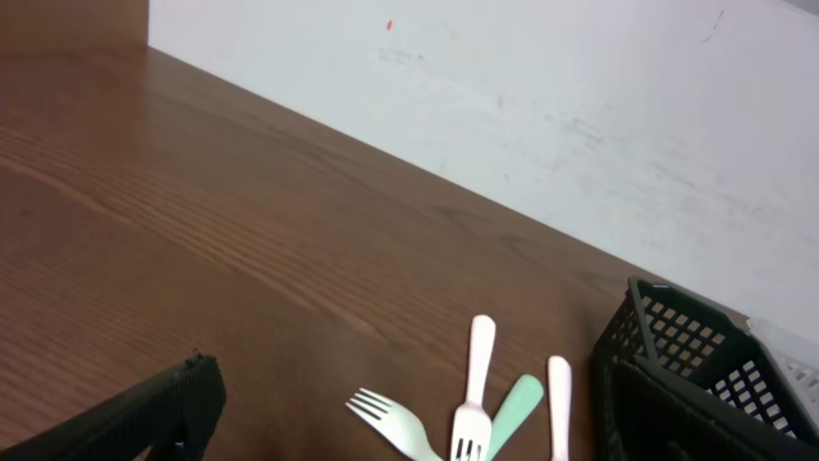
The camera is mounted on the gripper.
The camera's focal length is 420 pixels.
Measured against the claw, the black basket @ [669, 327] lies right.
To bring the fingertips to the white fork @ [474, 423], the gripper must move 0.04 metres to the right, 0.18 metres down and 0.14 metres forward.
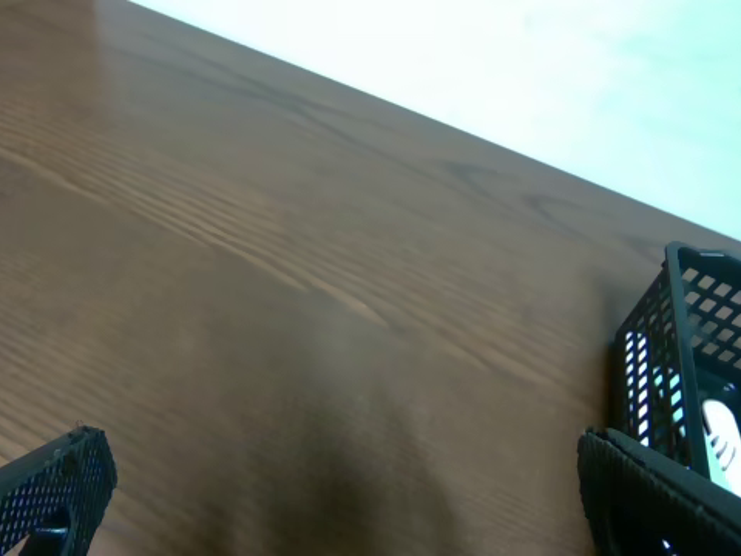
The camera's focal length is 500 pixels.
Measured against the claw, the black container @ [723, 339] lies right.
